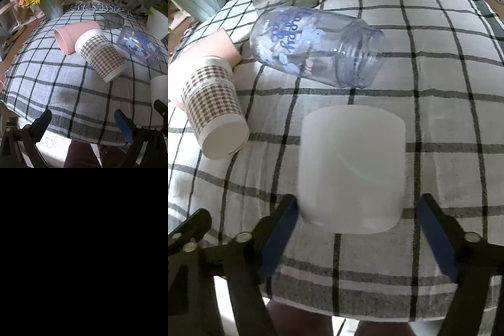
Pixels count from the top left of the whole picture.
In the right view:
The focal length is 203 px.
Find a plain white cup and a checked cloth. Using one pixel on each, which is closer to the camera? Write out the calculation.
Plain white cup: at (350, 167), depth: about 9.5 cm
Checked cloth: at (468, 101), depth: about 16.7 cm
Comparison: 9.5 < 16.7
Closer to the camera: plain white cup
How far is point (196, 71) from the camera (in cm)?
14.2
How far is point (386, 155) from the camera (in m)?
0.10
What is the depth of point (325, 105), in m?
0.18
